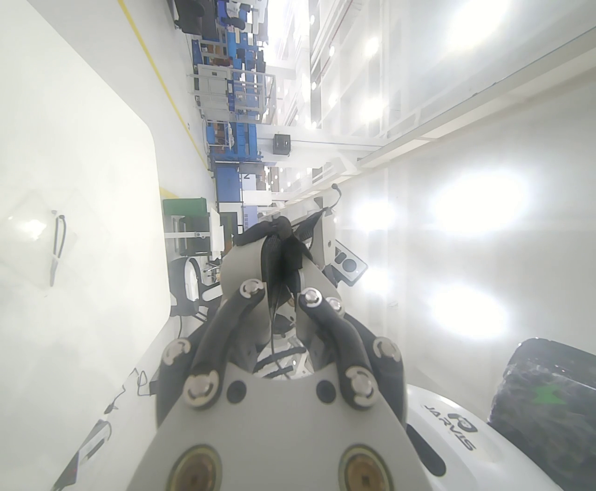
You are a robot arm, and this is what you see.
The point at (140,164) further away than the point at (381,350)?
yes
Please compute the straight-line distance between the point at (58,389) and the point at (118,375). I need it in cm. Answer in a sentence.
A straight line from the point at (58,389) to the point at (118,375) would be 12.3 cm long.
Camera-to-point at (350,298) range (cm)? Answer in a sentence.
Relative to the camera, the point at (350,298) sits at a depth of 534.4 cm.
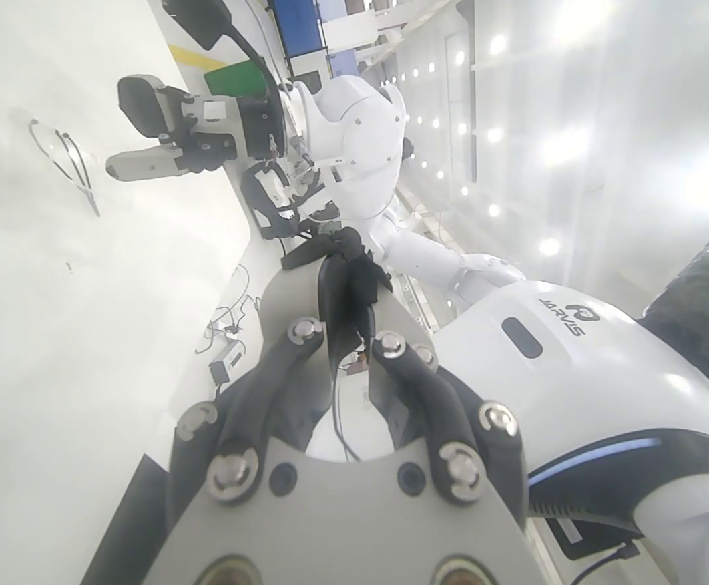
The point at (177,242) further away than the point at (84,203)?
yes
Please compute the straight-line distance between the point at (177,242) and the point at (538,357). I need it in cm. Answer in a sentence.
A straight line from the point at (177,242) to the point at (538,357) would be 56.1 cm long.
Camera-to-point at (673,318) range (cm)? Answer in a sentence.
Relative to the camera, the point at (673,318) sits at a depth of 40.3 cm.
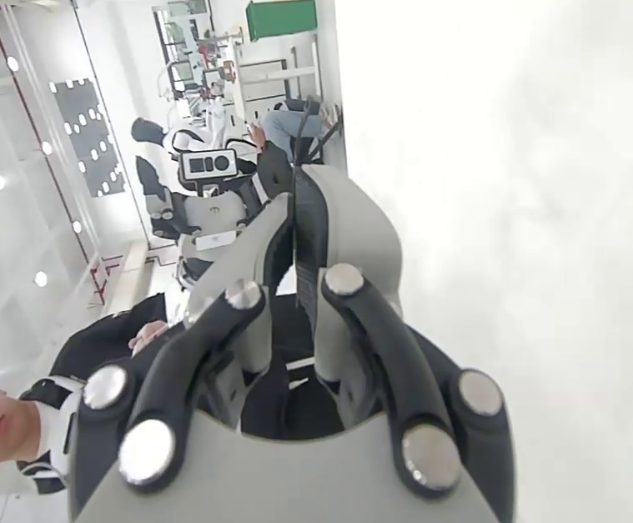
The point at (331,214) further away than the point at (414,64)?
no
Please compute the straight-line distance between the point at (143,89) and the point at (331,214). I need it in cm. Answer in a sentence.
A straight line from the point at (143,89) to the point at (331,214) would be 731.0 cm long.
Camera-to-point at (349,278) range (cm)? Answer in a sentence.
Relative to the camera, the point at (349,278) sits at a depth of 8.9 cm.
